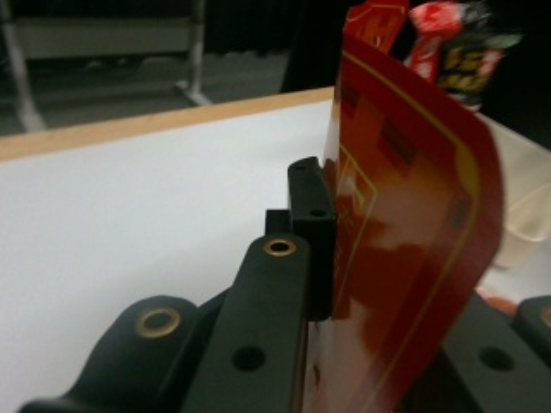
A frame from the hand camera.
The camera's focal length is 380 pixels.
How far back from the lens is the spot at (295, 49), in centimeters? It's about 159.8 cm away.
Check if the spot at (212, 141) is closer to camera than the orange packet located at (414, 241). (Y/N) N
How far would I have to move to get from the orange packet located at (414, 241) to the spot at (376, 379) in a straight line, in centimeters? That's roughly 2.6 cm.
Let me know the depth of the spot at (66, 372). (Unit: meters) About 0.237 m.
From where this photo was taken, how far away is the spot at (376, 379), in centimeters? Around 6.4 cm.
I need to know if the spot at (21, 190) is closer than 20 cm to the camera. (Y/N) N
